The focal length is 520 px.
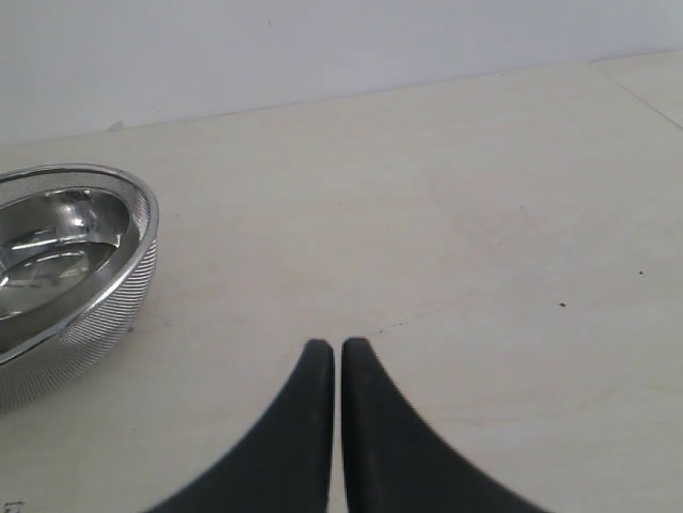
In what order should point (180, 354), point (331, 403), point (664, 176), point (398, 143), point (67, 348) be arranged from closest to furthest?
point (331, 403)
point (67, 348)
point (180, 354)
point (664, 176)
point (398, 143)

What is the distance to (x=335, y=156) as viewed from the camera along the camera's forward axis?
1.730ft

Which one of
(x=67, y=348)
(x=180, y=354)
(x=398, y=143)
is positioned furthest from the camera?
(x=398, y=143)

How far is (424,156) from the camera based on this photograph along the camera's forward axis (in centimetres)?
50.5

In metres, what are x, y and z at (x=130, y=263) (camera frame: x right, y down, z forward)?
(-0.117, 0.017, 0.297)

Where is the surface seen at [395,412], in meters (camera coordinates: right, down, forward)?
(0.009, 0.029, 0.086)

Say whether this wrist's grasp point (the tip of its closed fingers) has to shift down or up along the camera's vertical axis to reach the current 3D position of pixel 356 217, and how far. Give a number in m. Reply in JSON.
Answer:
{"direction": "up", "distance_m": 0.045}

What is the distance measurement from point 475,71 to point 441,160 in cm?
21.3

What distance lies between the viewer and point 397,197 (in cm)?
45.4

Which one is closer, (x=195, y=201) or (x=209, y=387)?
(x=209, y=387)

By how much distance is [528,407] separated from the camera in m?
0.27

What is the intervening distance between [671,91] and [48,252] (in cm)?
60.4

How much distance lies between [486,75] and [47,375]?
1.866ft

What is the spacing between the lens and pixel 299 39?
1.976 feet

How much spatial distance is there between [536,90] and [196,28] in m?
0.38

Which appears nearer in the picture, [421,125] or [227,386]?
[227,386]

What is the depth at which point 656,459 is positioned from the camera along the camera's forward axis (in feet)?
0.80

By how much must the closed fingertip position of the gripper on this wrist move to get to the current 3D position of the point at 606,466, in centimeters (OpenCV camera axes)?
(12.4, 7.5, 12.5)

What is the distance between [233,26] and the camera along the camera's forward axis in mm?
583

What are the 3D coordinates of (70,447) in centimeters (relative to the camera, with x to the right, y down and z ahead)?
(-14.6, 11.6, 28.9)

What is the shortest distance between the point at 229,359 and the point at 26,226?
0.19 metres

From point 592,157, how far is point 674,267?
15.1cm

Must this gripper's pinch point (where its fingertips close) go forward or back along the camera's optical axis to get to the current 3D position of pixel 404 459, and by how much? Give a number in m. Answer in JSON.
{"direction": "back", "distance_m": 0.048}

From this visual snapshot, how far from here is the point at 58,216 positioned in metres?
0.39

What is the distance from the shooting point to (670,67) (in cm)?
60.3

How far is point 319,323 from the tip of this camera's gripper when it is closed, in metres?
0.22
